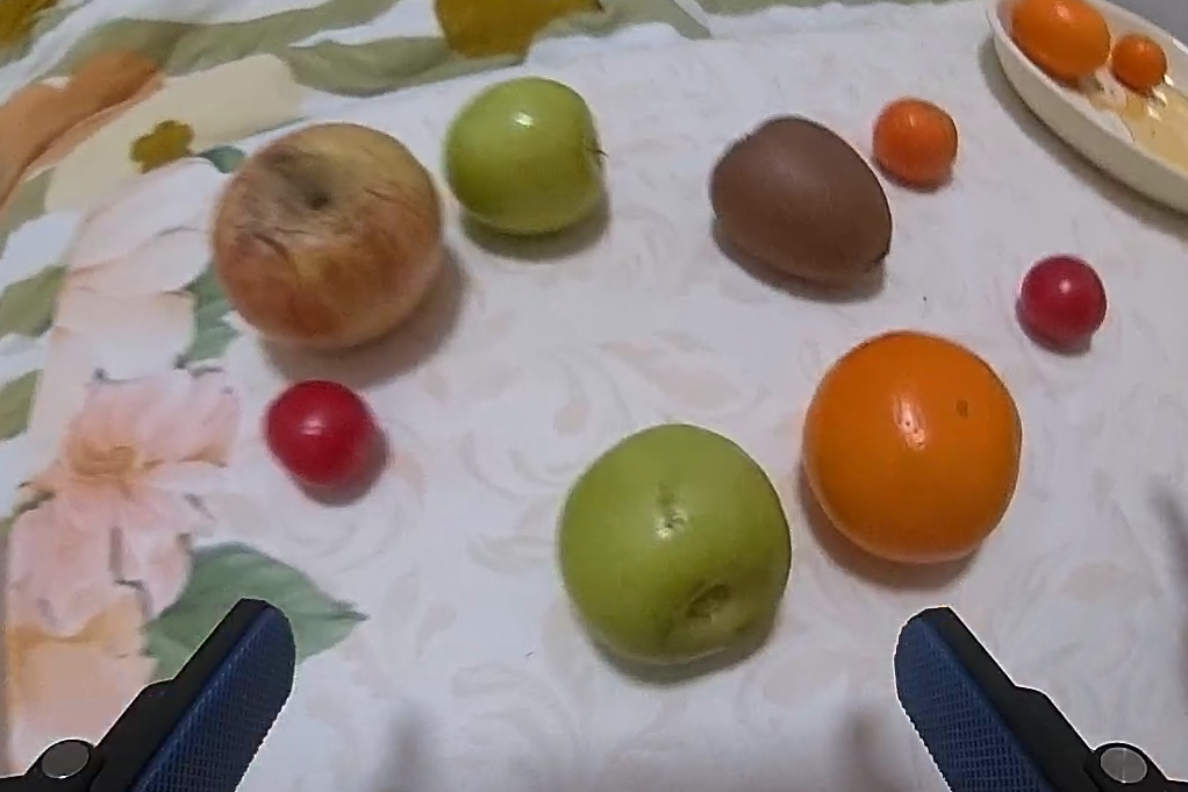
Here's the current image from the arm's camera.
- If the kiwi and the green apple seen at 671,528 were slid sideways until both sat on one line of sight from the camera, which would be hidden behind the other, the kiwi or the green apple?
[A] the kiwi [B] the green apple
- [A] the kiwi
- For which would a laser rangefinder at the camera measure a longer light flight time: the kiwi or the green apple?
[A] the green apple [B] the kiwi
- [B] the kiwi
- If the robot shifts sideways to the camera's right, does it go away from or toward the kiwi?
[A] away from [B] toward
- [B] toward
- Shove the kiwi toward the cherry tomato seen at 1065,298: does it go right or left in this picture?
[A] right [B] left
- [A] right
- Measuring how far the cherry tomato seen at 1065,298 is from the green apple, with the tape's end hooked on the cherry tomato seen at 1065,298, which way does the tape run across the photo: right or left?
[A] right [B] left
- [B] left
- Scanning the photo from top to bottom, which of the green apple or the cherry tomato seen at 1065,298 would you reach last?
[A] the cherry tomato [B] the green apple
- [B] the green apple
